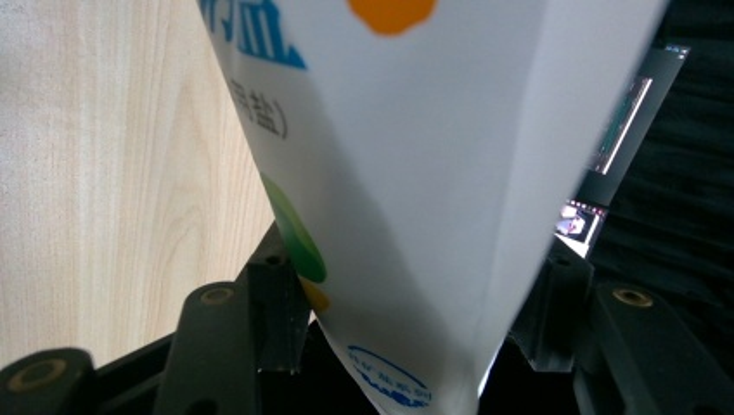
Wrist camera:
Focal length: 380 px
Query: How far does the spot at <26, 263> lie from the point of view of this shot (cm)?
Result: Approximately 15.6 cm.
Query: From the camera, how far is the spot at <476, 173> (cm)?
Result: I'd estimate 5.3 cm.
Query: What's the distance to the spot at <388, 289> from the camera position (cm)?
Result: Close to 6.9 cm.
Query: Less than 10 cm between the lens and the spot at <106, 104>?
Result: no
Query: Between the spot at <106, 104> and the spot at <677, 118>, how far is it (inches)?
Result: It comes to 86.1 in.
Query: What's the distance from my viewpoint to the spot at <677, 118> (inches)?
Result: 66.6 in, roughly.
